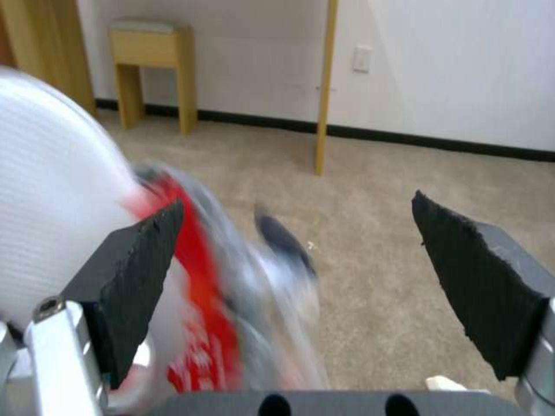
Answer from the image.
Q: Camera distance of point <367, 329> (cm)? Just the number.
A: 67.2
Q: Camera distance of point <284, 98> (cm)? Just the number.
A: 162.0
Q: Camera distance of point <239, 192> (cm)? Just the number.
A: 109.9
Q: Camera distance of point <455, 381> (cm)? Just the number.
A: 58.9
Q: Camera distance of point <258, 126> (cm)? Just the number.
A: 169.1
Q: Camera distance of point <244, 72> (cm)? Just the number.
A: 159.7
